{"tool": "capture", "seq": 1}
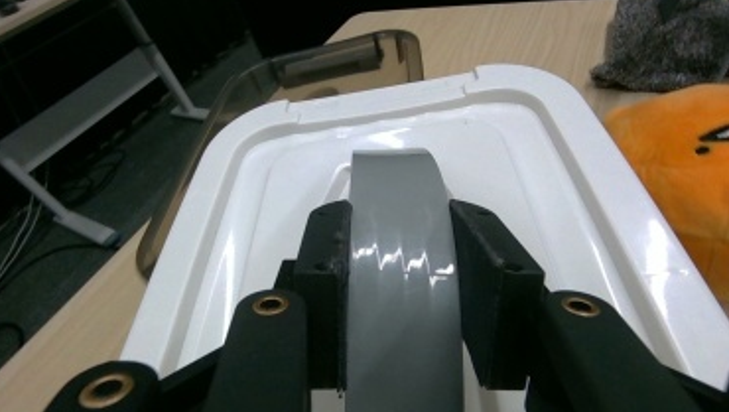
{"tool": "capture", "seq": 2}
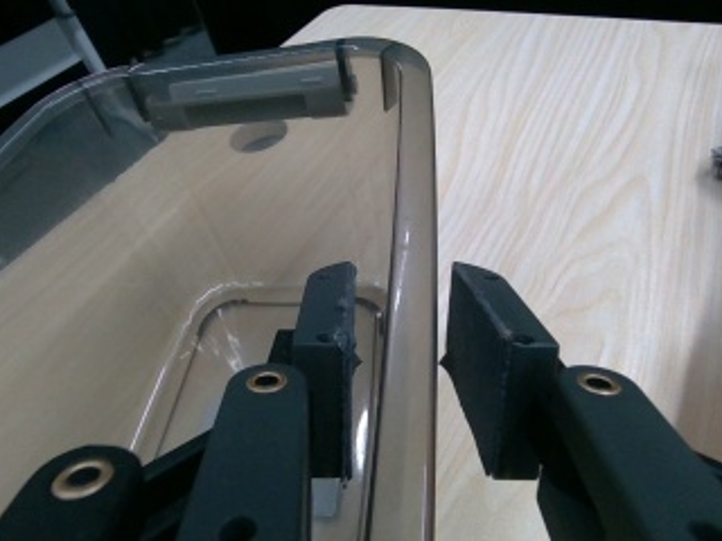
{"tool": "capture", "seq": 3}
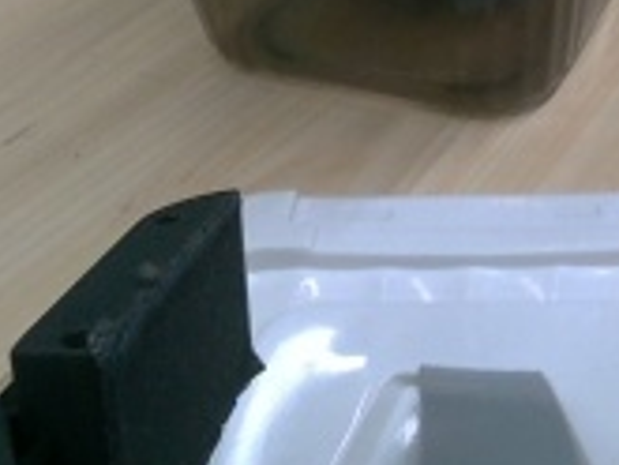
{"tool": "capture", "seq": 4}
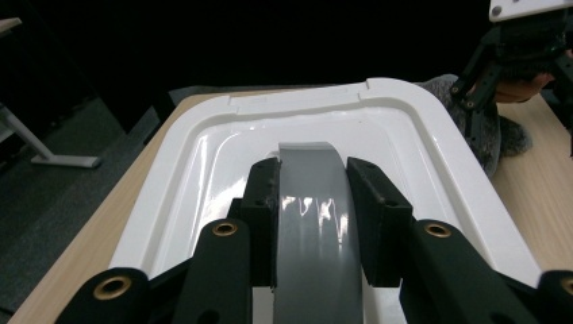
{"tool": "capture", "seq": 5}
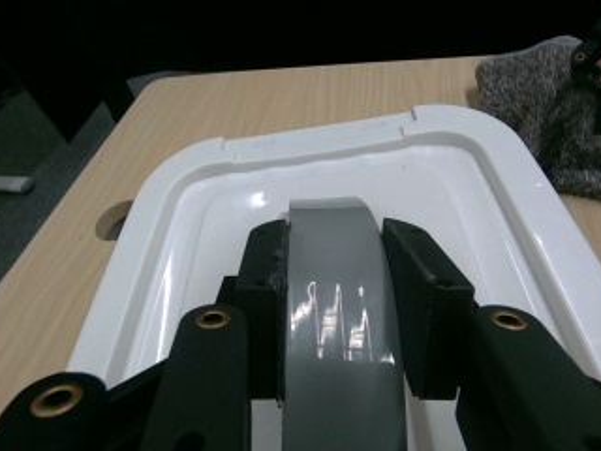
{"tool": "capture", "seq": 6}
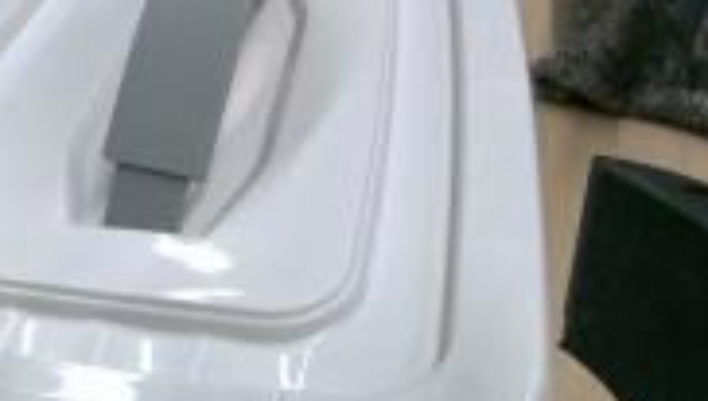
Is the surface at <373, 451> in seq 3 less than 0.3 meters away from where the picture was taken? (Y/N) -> Y
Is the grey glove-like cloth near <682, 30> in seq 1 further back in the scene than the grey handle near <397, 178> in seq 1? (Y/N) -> Y
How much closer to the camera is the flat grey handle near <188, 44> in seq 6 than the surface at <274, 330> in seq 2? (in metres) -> 0.074
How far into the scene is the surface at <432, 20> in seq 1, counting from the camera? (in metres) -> 0.636
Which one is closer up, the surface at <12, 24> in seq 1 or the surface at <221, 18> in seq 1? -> surface at <12, 24> in seq 1
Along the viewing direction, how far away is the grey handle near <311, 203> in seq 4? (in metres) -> 0.081
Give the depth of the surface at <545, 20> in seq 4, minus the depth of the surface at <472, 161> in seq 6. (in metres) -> 0.034
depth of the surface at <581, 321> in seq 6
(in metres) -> 0.110
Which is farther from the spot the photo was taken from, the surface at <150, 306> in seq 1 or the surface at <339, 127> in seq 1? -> surface at <339, 127> in seq 1
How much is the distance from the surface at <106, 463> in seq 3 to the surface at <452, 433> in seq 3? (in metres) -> 0.069
